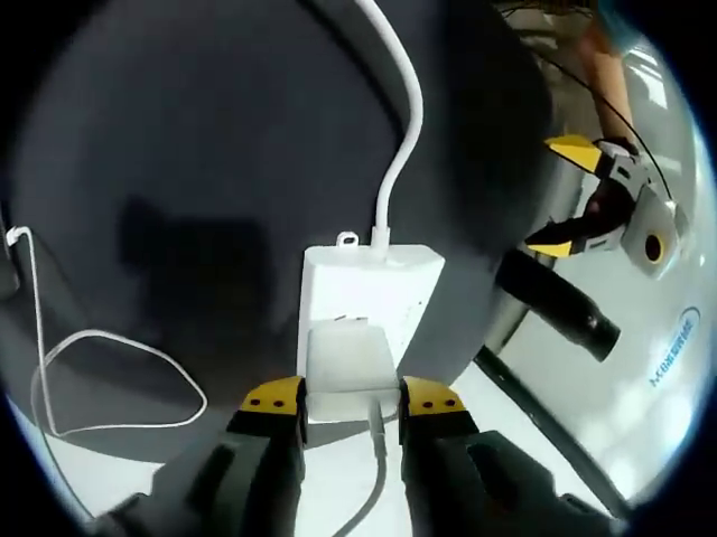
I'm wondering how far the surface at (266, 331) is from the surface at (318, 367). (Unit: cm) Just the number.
7.8
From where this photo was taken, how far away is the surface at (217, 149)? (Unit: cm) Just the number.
9.0
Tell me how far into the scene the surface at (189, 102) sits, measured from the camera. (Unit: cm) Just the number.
6.9
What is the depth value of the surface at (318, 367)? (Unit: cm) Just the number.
10.4
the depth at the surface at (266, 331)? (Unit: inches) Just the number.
6.4
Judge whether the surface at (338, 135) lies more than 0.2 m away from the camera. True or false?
false
